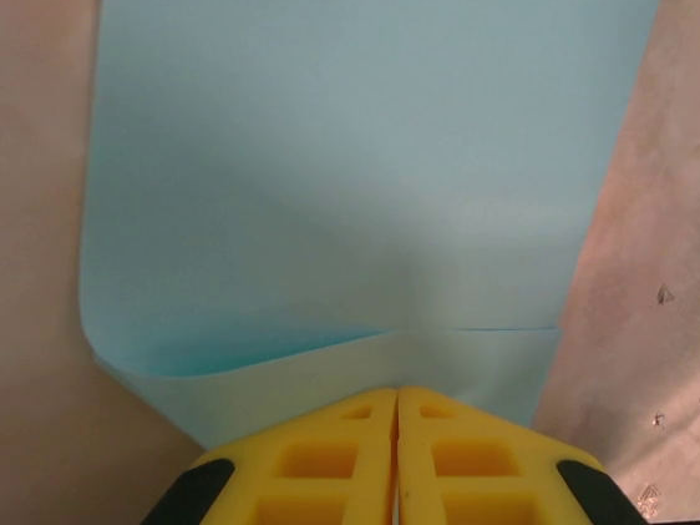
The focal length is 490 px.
- Where's the paper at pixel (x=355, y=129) relative to you, gripper frame, all three ways?
(A) 0.6 centimetres to the left; 5.4 centimetres up; 0.2 centimetres forward (B) 0.6 centimetres to the left; 5.4 centimetres down; 0.2 centimetres forward
- A
